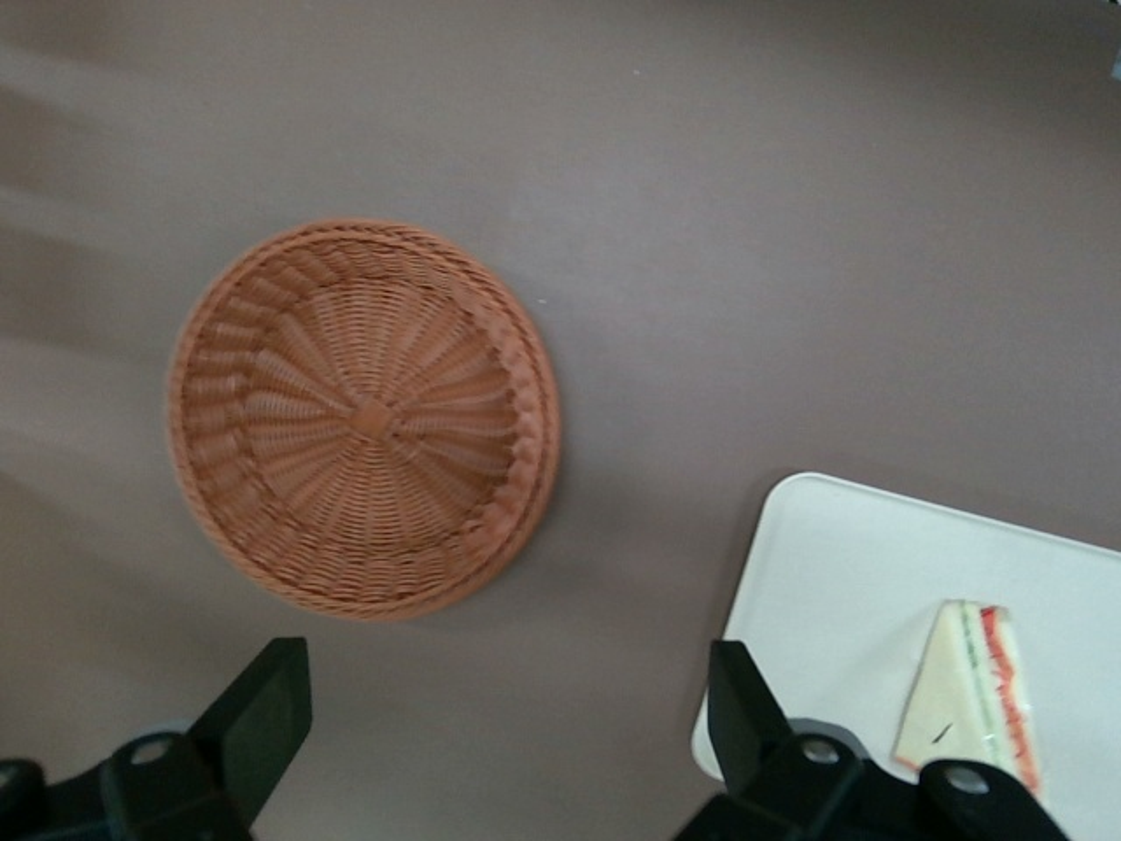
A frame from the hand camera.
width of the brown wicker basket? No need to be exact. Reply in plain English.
I'd say 287 millimeters.
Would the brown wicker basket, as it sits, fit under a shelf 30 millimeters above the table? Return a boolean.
False
